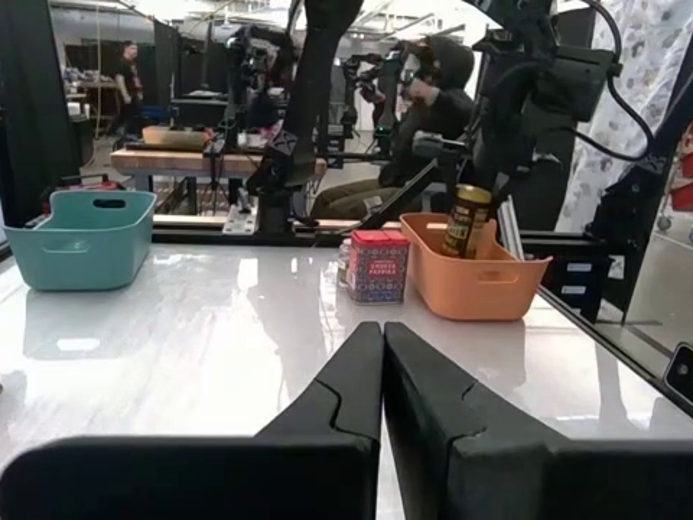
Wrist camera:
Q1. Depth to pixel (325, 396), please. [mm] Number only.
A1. 68

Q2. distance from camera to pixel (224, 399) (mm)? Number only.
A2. 380

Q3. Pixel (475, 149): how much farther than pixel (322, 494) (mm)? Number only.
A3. 522

